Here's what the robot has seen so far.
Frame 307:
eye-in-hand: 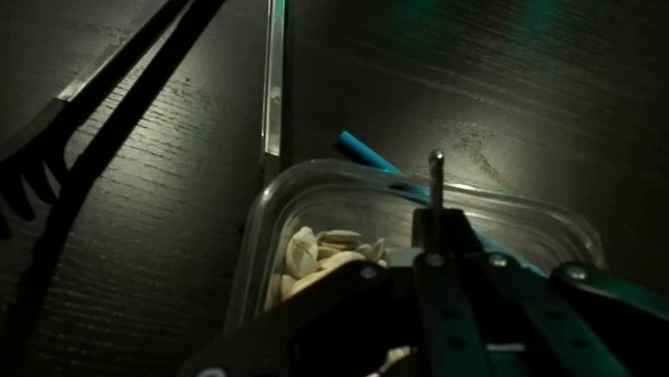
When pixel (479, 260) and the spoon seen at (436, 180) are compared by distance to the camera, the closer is pixel (479, 260).
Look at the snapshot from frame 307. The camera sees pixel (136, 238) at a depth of 0.221 m.
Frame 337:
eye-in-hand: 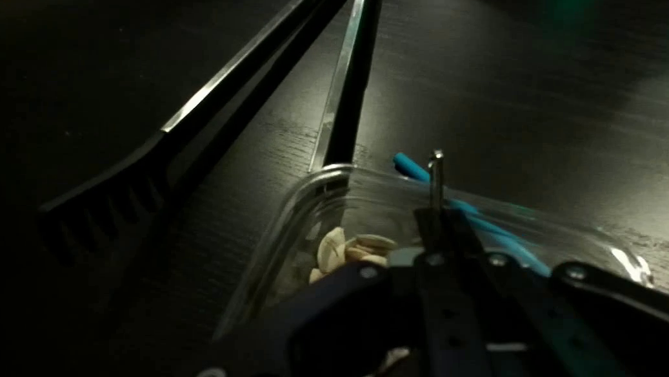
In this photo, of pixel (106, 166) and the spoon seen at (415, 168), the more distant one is pixel (106, 166).
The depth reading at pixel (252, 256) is 0.250 m.
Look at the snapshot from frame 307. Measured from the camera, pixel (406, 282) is 0.125 m away.
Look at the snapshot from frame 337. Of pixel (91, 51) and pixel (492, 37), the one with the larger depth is pixel (91, 51).
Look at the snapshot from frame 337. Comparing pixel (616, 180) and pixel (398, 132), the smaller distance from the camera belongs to pixel (616, 180).
